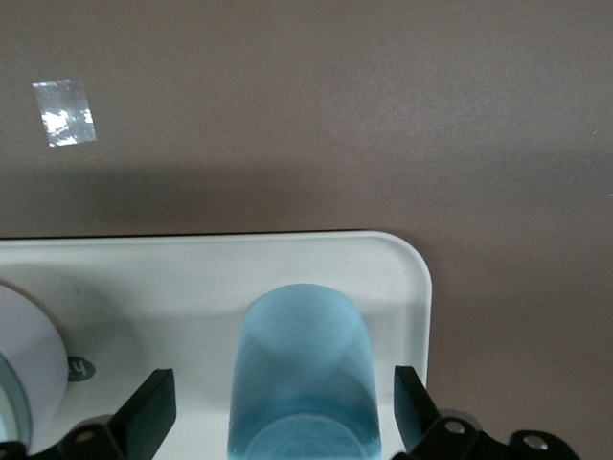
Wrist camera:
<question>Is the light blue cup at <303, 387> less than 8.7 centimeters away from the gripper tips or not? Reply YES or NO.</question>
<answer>YES</answer>
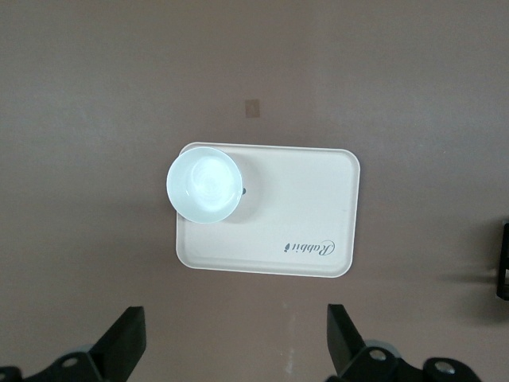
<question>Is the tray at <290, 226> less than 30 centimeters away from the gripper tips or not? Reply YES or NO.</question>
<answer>NO</answer>
